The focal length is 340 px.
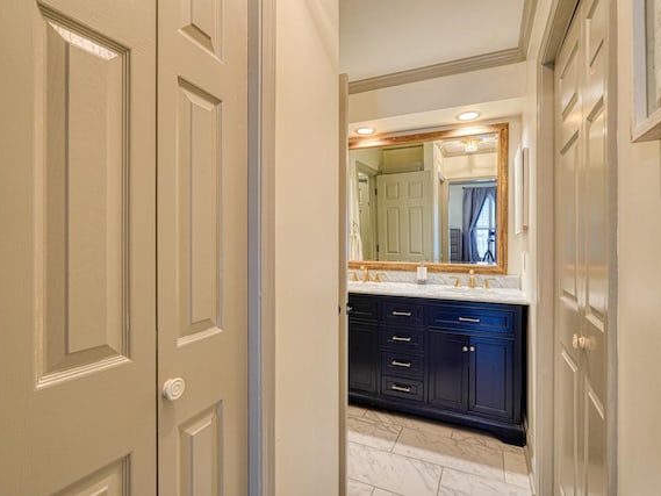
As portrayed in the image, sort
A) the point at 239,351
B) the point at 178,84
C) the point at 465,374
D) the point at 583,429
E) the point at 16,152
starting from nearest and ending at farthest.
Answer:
the point at 16,152, the point at 178,84, the point at 239,351, the point at 583,429, the point at 465,374

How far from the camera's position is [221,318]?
91 centimetres

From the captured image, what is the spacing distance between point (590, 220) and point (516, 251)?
1.69 metres

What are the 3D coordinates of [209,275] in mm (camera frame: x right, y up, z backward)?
(-307, -71, -870)

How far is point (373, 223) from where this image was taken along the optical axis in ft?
10.5

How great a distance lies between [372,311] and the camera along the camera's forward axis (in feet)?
8.66

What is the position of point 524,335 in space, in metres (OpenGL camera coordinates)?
(1.28, -0.57, -2.19)

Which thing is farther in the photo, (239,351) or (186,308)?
(239,351)

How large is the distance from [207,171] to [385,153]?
8.35ft

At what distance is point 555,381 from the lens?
1.57m

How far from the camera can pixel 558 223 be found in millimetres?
1534

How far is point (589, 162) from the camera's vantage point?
109cm

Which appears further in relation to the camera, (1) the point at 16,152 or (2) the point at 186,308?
(2) the point at 186,308

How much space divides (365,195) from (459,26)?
1510mm

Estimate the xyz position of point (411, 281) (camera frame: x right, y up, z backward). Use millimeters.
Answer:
(740, -306, -3040)

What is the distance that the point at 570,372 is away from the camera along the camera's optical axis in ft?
4.38

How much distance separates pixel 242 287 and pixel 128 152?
449 millimetres

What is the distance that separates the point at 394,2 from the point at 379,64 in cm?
69

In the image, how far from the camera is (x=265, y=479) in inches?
39.3

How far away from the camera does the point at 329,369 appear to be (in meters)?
1.45

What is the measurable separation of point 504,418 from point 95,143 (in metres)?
2.61

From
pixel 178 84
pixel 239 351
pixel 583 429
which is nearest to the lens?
pixel 178 84

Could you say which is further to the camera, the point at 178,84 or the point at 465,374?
the point at 465,374
